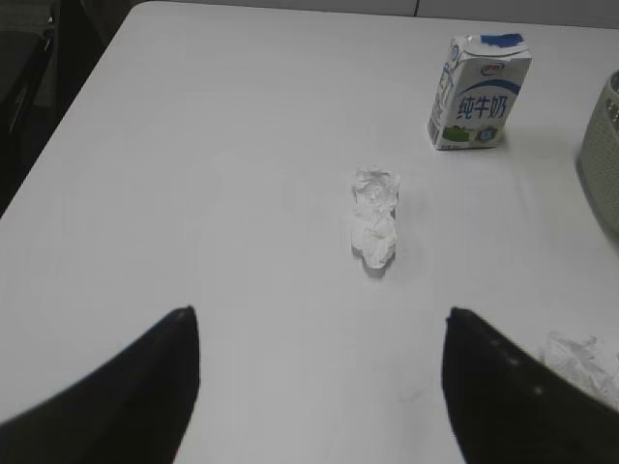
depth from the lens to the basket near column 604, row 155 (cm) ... 41
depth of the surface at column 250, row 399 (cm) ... 32
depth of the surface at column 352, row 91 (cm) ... 53
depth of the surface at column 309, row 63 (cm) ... 57
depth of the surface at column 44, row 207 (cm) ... 42
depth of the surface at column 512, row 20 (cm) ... 67
